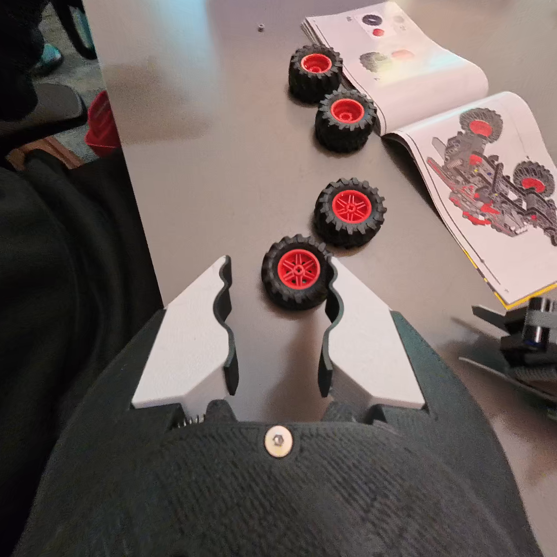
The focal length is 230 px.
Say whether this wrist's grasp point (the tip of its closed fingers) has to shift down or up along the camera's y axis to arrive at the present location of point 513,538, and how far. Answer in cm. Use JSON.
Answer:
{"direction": "down", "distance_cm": 6.0}

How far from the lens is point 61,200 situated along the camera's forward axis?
24.1cm

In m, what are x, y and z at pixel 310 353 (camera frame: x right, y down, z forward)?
(0.024, 0.056, 0.173)

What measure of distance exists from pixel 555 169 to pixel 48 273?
465 millimetres

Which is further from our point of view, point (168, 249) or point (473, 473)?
point (168, 249)

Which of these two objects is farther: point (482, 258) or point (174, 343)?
point (482, 258)

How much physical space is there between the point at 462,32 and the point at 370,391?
1.471 ft

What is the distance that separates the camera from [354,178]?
190 mm

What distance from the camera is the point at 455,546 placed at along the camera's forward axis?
0.123ft

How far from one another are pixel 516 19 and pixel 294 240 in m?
0.428

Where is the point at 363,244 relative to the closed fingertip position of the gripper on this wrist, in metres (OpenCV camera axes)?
(0.073, -0.014, 0.047)

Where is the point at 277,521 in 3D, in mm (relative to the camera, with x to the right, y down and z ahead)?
(0, 41, 40)

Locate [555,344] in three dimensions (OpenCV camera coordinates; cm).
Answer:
(12.5, 3.0, 10.5)

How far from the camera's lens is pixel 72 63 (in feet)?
4.571

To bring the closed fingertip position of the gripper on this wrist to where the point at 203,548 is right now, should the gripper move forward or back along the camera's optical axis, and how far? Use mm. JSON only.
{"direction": "back", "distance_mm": 116}

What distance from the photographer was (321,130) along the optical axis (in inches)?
8.67

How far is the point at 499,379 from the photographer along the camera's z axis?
0.544 feet

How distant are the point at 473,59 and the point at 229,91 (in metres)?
0.284

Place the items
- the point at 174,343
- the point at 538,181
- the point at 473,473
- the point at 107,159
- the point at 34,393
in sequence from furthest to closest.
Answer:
the point at 107,159
the point at 538,181
the point at 34,393
the point at 174,343
the point at 473,473

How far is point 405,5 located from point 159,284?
0.460 meters

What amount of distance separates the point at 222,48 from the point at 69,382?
38.8cm

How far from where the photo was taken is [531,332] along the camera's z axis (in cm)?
11.2

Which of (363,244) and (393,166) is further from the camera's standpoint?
(393,166)

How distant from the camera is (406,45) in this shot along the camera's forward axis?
27.5 centimetres

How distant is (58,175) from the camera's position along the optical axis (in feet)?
0.860

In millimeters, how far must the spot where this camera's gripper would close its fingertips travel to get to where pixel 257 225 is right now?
66

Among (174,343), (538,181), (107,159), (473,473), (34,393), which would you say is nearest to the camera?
(473,473)
